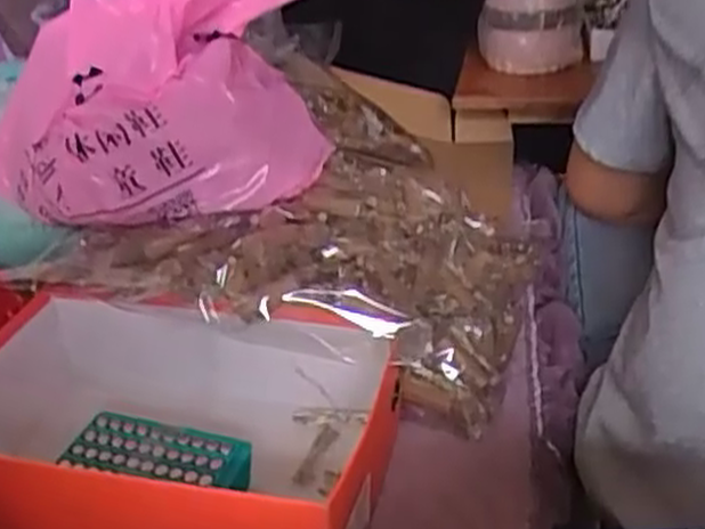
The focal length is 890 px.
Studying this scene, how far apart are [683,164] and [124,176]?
15.72 inches

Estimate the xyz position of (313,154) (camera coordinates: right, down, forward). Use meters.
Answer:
(-0.034, -0.094, 0.758)

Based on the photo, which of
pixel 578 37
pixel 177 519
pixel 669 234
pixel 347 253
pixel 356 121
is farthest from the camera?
pixel 578 37

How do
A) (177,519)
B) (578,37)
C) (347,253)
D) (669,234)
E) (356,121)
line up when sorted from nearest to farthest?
1. (177,519)
2. (669,234)
3. (347,253)
4. (356,121)
5. (578,37)

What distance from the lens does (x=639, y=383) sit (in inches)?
25.17

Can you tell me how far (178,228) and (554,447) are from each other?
0.351m

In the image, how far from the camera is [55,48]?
0.736 meters

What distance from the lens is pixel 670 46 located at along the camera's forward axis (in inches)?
24.83

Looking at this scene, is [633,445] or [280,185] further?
[280,185]

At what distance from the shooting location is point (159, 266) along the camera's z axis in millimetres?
657

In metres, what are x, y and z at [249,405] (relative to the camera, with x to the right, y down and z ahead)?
(-0.086, 0.117, 0.748)

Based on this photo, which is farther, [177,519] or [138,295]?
[138,295]

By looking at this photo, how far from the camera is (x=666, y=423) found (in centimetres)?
60.5

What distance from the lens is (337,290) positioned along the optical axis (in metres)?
0.646

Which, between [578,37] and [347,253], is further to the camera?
[578,37]

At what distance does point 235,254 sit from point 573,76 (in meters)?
0.634

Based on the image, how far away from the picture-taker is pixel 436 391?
27.52 inches

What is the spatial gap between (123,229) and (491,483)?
34.8cm

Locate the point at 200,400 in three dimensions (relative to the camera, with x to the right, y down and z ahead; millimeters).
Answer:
(-131, 117, 770)

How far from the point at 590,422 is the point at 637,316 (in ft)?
0.291

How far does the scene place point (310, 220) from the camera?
0.713 meters

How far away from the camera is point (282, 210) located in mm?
714

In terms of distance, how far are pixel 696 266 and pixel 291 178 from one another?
312 mm
